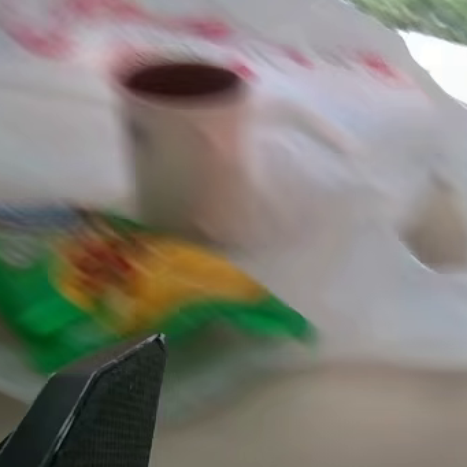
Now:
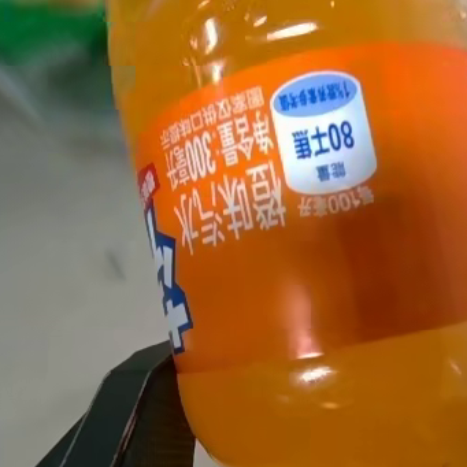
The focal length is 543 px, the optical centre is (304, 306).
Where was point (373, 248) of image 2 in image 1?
out of view
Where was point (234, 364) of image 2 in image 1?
out of view
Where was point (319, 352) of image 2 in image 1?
out of view
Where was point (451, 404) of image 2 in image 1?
out of view
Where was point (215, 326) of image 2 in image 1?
out of view
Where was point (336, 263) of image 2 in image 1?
out of view
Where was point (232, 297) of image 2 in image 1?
out of view
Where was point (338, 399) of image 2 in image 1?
out of view
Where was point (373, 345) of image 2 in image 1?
out of view
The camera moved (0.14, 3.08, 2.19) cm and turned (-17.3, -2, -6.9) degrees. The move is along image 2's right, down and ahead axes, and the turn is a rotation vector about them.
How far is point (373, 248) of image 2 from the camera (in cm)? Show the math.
In image 1: out of view, so can't triangulate
Depth by eye ≈ 6.6 cm
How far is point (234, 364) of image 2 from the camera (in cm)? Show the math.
In image 1: out of view, so can't triangulate
Depth by eye ≈ 7.0 cm
